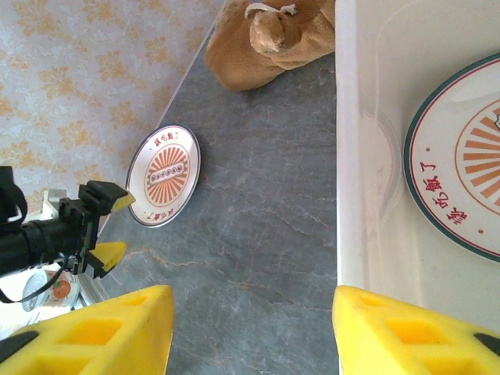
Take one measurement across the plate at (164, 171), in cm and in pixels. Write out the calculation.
Actual size: about 17.7 cm
Edges: (143, 225), (182, 125)
Size in the image = sqrt((182 - 143)^2 + (225 - 125)^2) = 107 px
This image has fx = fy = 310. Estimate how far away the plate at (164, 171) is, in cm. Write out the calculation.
Distance from the camera = focal length * actual size / size in the image = 310 * 17.7 / 107 = 51.3 cm
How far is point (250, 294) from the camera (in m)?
0.382
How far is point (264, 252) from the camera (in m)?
0.385
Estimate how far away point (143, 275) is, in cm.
49.5
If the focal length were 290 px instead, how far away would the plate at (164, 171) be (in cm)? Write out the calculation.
Distance from the camera = focal length * actual size / size in the image = 290 * 17.7 / 107 = 48.0 cm
